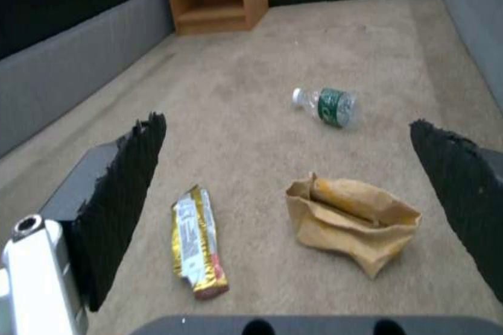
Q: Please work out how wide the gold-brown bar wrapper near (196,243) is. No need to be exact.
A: 7 cm wide.
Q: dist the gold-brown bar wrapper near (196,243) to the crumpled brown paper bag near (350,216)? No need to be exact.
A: I'd say 24 cm.
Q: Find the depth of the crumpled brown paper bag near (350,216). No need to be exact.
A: Roughly 44 cm from the viewpoint.
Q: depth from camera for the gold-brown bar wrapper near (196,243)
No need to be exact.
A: The gold-brown bar wrapper near (196,243) sits about 47 cm away.
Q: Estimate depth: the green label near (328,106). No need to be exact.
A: Roughly 67 cm.
